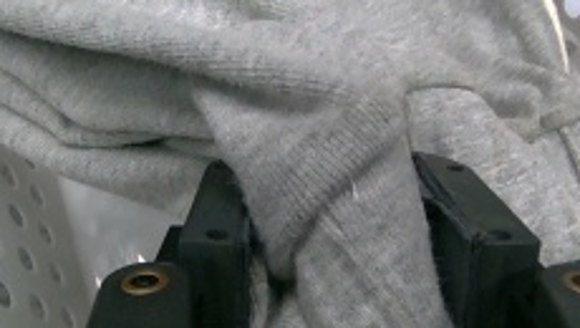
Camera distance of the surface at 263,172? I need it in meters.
0.087 meters

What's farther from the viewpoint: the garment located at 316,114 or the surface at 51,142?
the surface at 51,142

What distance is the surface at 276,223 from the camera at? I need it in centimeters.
8.5 centimeters

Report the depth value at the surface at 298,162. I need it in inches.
3.4 inches

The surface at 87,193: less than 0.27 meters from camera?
yes

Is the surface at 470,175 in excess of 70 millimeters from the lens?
yes

